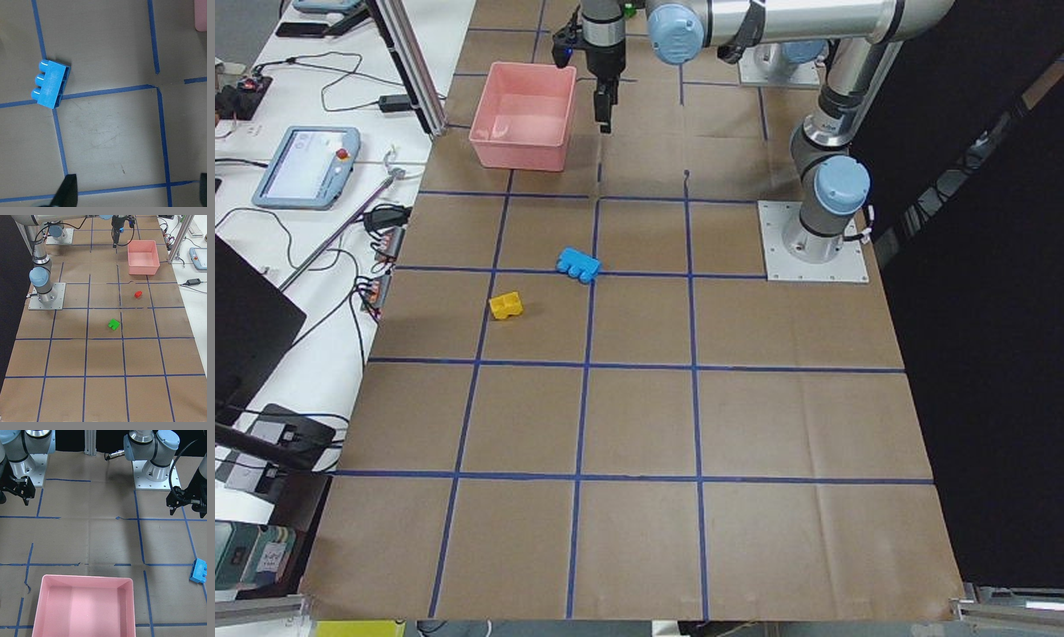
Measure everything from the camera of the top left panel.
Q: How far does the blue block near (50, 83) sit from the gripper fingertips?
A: Around 31.8 centimetres to the blue block near (50, 83).
